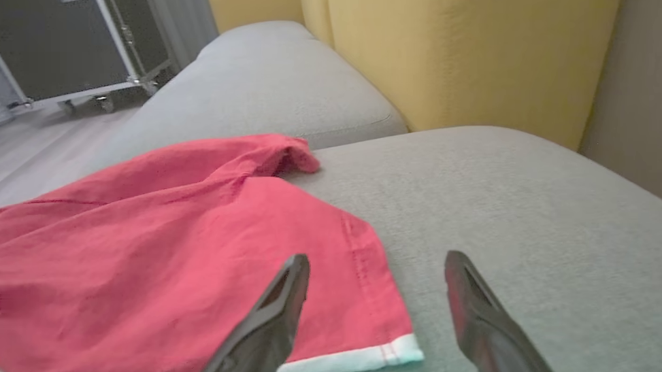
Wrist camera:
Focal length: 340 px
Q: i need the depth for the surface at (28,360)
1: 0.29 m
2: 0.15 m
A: 2
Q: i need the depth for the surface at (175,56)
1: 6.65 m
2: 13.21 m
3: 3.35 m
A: 3
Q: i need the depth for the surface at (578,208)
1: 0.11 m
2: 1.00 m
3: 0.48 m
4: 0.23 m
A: 4
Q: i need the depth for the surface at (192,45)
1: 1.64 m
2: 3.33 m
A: 2
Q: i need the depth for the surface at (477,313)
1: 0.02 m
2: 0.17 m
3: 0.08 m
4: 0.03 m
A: 3
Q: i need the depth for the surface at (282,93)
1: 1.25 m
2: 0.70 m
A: 2
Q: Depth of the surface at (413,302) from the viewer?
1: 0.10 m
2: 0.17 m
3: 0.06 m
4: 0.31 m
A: 2
